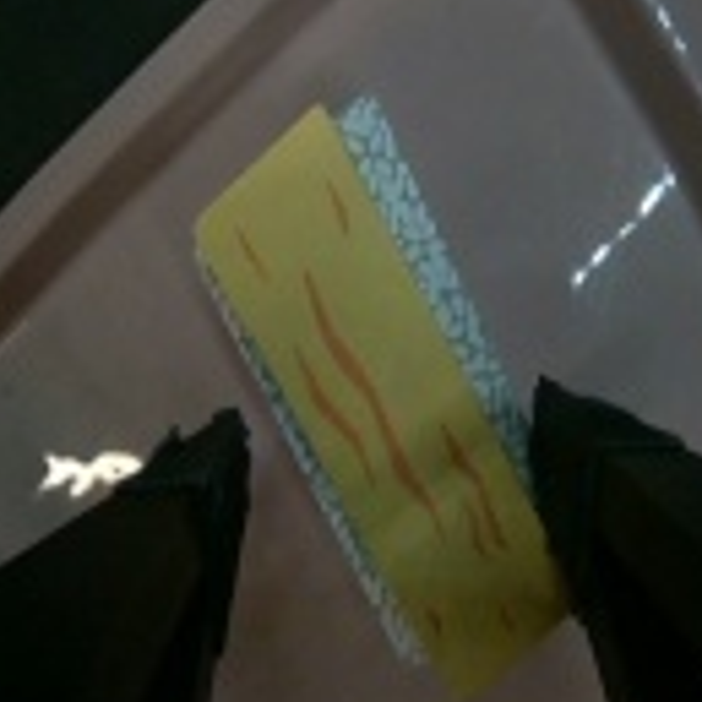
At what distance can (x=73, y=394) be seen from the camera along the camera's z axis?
0.546 ft

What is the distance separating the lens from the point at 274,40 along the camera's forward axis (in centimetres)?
15.6

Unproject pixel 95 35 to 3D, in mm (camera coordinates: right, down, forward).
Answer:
(-47, -44, 157)

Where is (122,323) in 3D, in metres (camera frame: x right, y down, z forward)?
(-0.044, -0.004, 0.165)

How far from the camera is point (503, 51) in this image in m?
0.160

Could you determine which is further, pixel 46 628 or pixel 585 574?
pixel 585 574

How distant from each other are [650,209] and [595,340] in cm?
2.2

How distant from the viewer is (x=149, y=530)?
10.3 cm

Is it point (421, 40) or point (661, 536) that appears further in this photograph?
point (421, 40)

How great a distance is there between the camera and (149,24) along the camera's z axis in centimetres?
15.6

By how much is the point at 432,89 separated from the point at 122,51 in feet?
0.190

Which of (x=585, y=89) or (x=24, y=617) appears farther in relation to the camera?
(x=585, y=89)

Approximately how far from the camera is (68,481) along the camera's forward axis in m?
0.169

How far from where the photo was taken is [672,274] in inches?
6.60

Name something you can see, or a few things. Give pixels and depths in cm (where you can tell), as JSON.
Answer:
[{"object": "pink tray", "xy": [682, 57], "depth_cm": 15.4}, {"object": "egg sushi", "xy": [372, 383]}]

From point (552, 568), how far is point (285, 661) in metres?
0.066

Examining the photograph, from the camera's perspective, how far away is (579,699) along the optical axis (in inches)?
7.13
